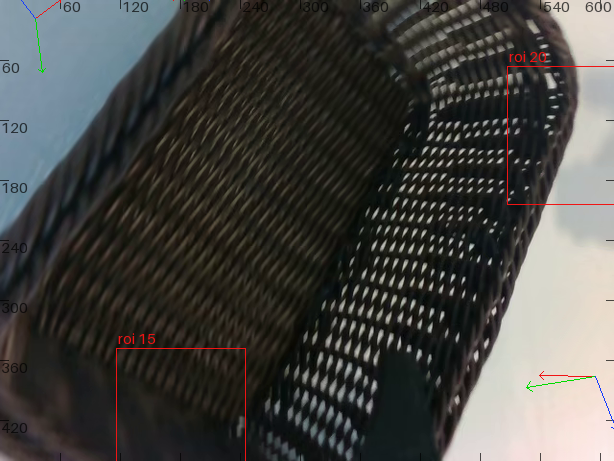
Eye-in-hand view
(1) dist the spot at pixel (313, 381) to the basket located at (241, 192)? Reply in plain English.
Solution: approx 12 cm
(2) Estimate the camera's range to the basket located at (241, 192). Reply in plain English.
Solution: That's 29 cm.
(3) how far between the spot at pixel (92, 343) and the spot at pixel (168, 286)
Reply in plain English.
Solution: Just about 5 cm.
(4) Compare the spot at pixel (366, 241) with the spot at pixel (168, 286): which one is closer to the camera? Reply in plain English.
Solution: I'd say the spot at pixel (168, 286).
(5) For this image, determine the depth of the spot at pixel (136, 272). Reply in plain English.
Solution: That's 26 cm.
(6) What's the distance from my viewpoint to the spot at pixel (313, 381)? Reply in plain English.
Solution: The spot at pixel (313, 381) sits about 29 cm away.
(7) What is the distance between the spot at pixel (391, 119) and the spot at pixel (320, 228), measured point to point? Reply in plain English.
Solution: Best guess: 10 cm.
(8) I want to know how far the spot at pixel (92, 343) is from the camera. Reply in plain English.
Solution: The spot at pixel (92, 343) sits about 25 cm away.
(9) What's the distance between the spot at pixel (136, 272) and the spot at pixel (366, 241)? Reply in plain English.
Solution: approx 14 cm
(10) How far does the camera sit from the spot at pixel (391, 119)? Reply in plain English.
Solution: Maybe 35 cm.
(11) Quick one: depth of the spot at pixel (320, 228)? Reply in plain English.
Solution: About 33 cm.
